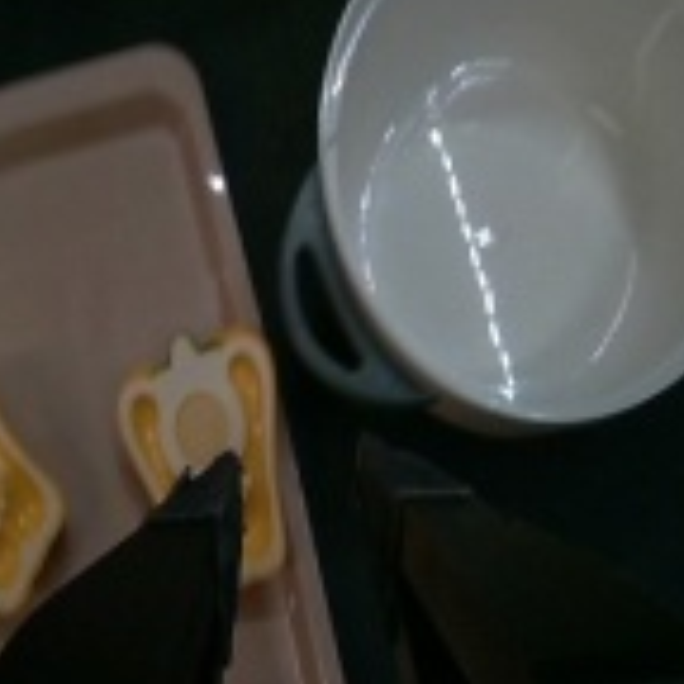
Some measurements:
| the spot at [125, 648] depth estimate | 0.08 m |
| d(the spot at [11, 387], the spot at [87, 263]) | 0.04 m |
| the spot at [11, 387] depth value | 0.24 m |
| line length the spot at [230, 26] to the spot at [187, 254] | 0.07 m |
